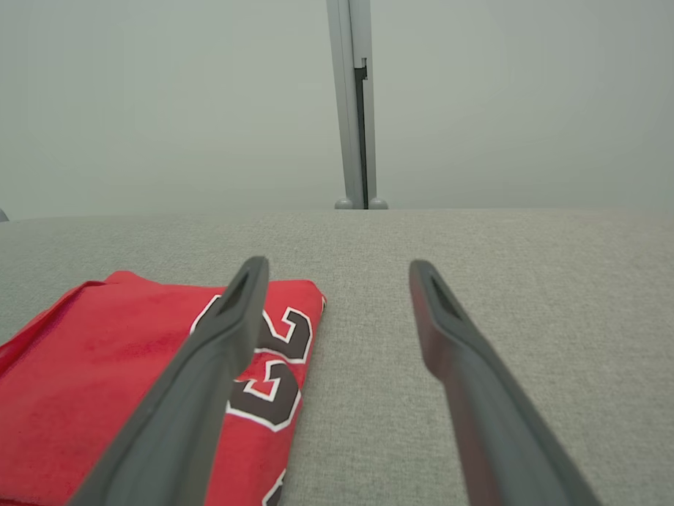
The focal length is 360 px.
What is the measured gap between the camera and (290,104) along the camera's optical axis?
0.64 metres

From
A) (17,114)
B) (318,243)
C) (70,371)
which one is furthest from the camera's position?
(17,114)

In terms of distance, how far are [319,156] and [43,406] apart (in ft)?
1.91

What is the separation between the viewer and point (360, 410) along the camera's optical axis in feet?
0.68

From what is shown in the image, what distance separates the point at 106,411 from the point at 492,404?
0.20m

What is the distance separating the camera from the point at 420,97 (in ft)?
1.96

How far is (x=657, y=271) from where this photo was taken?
28.4 cm

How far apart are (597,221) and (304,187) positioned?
0.51 meters

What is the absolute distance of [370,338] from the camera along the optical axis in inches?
9.75

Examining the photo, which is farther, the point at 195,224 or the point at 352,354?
the point at 195,224

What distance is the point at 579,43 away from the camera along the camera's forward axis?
1.677ft

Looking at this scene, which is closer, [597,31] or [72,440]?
[72,440]

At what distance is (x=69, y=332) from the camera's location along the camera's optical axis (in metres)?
0.24

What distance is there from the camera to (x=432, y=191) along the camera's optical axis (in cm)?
68.9

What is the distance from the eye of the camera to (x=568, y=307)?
257mm

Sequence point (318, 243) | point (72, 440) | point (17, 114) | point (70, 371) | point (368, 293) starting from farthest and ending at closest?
1. point (17, 114)
2. point (318, 243)
3. point (368, 293)
4. point (70, 371)
5. point (72, 440)

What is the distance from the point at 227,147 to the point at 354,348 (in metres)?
0.60

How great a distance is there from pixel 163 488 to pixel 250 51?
685 millimetres

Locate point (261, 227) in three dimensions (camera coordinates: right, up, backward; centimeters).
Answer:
(-8.8, 3.0, -41.2)

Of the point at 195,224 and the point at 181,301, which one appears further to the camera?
the point at 195,224

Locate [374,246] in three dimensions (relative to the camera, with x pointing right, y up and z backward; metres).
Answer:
(0.037, 0.007, -0.350)

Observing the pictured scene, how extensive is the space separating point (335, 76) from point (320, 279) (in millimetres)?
440

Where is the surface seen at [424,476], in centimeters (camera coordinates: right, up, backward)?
(4.3, -11.1, -17.5)
